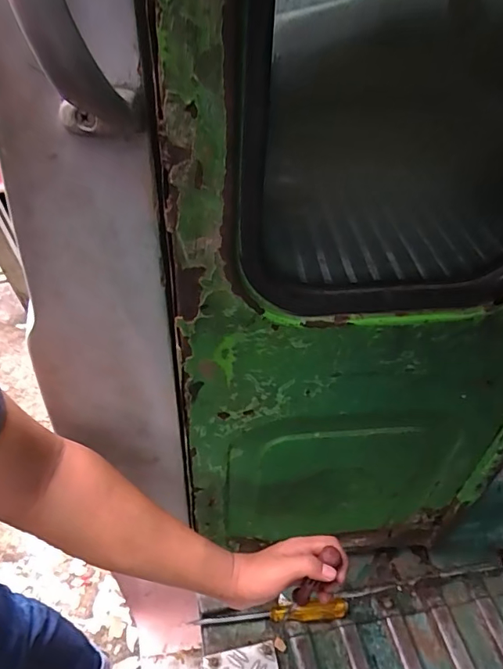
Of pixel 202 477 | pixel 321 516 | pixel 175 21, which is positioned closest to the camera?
pixel 175 21

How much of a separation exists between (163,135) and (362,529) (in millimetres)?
594

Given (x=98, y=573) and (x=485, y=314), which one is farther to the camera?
(x=98, y=573)

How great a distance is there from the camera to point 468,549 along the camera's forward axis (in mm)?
735

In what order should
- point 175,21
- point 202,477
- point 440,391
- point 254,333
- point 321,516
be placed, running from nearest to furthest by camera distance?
point 175,21
point 254,333
point 440,391
point 202,477
point 321,516

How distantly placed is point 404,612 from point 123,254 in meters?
0.636

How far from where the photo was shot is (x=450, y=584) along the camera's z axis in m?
0.692

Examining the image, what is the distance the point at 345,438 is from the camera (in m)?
0.514

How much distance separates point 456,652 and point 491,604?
0.312ft

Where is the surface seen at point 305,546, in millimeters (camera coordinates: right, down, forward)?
(55, 218, 469)

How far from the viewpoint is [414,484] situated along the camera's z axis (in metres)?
0.593

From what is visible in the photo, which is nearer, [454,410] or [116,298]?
[116,298]

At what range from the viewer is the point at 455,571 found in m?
0.707

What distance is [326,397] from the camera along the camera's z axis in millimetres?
462

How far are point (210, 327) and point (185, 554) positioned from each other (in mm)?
224

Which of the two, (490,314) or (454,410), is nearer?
(490,314)

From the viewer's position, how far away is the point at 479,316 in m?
0.416

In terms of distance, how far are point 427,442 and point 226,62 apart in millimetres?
434

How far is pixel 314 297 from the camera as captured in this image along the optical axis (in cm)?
39.2

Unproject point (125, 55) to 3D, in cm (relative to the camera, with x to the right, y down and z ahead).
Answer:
(-7.6, -16.6, 29.3)

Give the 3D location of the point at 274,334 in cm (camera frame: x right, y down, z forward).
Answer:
(1.9, 0.1, 39.8)

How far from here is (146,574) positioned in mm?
428

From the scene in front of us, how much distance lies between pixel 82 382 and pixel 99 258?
0.434 ft
